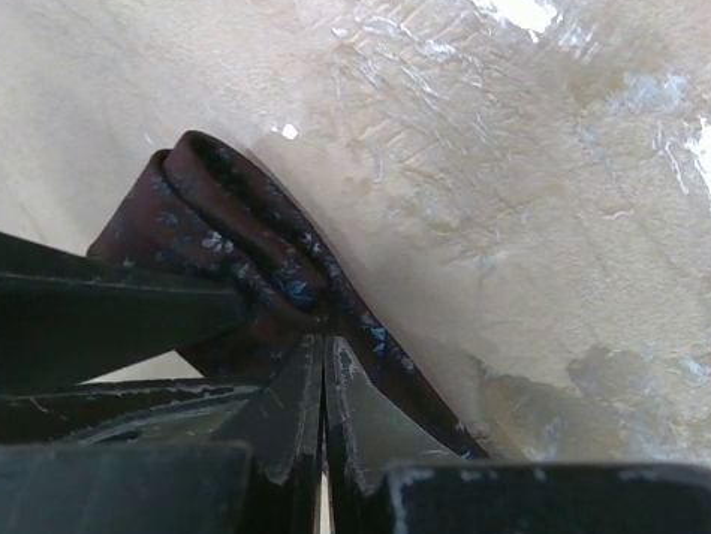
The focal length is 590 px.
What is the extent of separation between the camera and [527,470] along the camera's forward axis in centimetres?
3.3

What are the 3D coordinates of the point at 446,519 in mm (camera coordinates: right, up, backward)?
(5, -14, -31)

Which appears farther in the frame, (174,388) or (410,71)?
(410,71)

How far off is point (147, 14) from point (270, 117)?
5.7 cm

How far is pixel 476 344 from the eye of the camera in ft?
0.546

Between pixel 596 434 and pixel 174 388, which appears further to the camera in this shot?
pixel 596 434

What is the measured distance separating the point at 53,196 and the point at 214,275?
0.348ft

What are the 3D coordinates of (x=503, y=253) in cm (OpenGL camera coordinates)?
(3.9, 0.4, -15.9)

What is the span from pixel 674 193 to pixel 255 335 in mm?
110

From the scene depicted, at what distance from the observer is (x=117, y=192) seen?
208 millimetres

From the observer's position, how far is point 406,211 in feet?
0.549

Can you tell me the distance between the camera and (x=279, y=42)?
173mm

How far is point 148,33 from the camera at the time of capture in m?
0.190

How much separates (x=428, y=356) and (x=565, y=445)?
0.044 metres

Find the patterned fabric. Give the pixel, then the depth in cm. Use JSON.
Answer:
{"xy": [243, 229], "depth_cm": 15.6}

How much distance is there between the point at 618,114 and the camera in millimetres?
143

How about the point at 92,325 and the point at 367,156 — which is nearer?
the point at 92,325

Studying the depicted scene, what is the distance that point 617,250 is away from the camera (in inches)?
5.83
